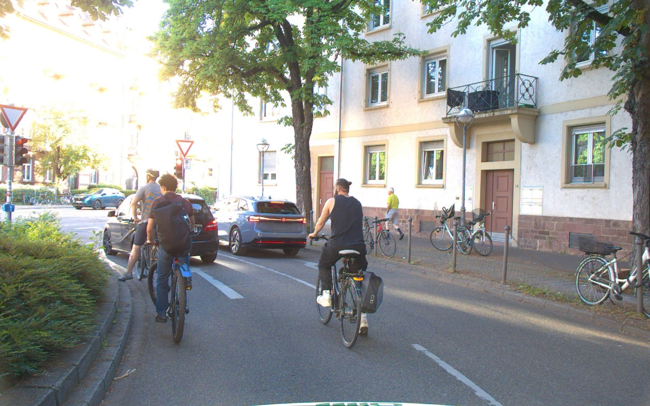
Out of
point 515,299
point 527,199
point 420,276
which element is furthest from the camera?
point 527,199

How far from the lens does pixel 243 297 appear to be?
8435 mm

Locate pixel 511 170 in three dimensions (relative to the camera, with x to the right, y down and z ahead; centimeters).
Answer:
(575, -88, 1731)

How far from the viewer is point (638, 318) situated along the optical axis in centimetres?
728

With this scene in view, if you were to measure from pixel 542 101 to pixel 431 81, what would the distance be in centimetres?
551

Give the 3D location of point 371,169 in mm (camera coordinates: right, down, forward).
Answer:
(1738, -1222, 22994)

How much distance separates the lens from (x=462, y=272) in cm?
1142

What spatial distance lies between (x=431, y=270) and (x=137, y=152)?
59.0 metres

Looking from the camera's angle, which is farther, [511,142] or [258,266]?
[511,142]

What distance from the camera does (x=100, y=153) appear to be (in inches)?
1898

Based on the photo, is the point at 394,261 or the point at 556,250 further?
the point at 556,250

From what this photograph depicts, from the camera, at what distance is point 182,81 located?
21.7 metres

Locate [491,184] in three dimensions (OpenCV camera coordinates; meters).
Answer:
(5.29, -0.47, 17.92)

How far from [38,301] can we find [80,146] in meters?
47.8

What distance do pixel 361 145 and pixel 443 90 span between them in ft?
13.9

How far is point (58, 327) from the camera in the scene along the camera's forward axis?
443 cm

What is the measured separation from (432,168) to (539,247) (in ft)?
19.1

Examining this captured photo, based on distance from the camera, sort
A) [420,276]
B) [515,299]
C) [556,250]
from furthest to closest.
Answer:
[556,250]
[420,276]
[515,299]

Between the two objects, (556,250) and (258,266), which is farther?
(556,250)

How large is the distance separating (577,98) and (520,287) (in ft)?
24.8

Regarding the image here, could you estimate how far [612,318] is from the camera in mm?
7310

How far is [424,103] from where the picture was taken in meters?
20.3

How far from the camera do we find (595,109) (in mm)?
14431
